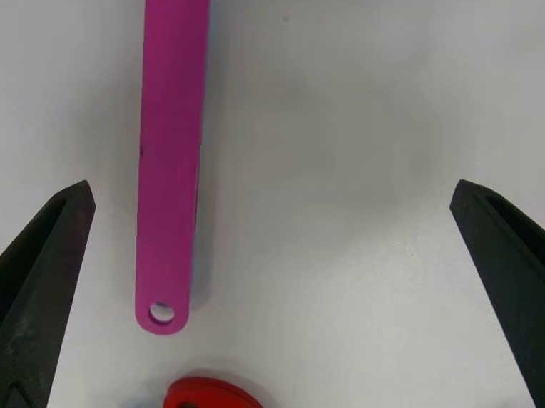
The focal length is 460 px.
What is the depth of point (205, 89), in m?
0.159
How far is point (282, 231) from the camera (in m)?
0.170
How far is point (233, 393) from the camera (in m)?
0.183
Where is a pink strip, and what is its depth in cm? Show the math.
Location: (175, 11)
Endpoints: (140, 146), (199, 149)
Size in pixels = √((199 - 140)² + (149 - 146)²) = 59 px
Real size ≈ 1.9 cm
Depth = focal length × real size / size in pixels = 460 × 1.9 / 59 = 14.8 cm
